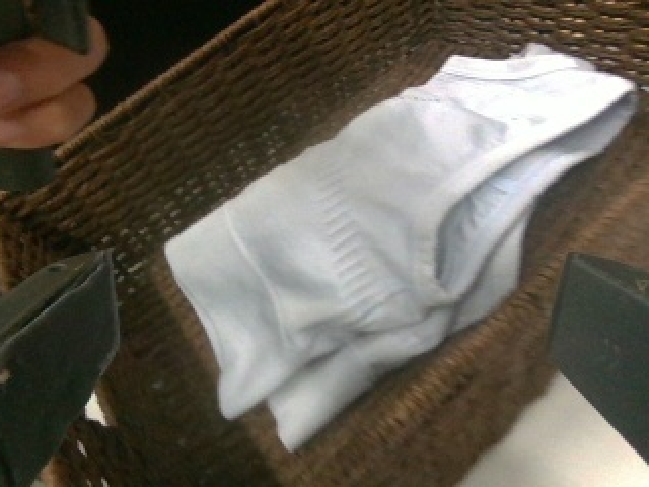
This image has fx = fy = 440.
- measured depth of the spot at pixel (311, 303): 23.1 cm.
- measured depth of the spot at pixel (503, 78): 31.0 cm.
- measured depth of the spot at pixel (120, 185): 29.4 cm.
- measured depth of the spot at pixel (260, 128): 34.5 cm.
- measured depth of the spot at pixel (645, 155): 28.3 cm.
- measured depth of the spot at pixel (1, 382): 5.3 cm.
